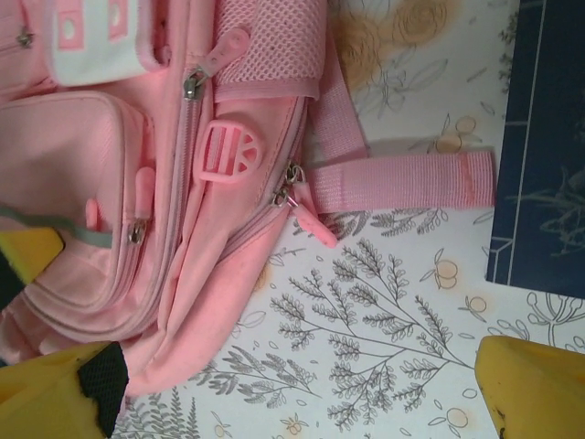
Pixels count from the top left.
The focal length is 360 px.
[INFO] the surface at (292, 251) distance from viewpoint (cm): 21.6
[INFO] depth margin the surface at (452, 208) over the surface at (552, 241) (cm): 2.7
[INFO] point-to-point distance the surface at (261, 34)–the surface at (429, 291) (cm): 15.5
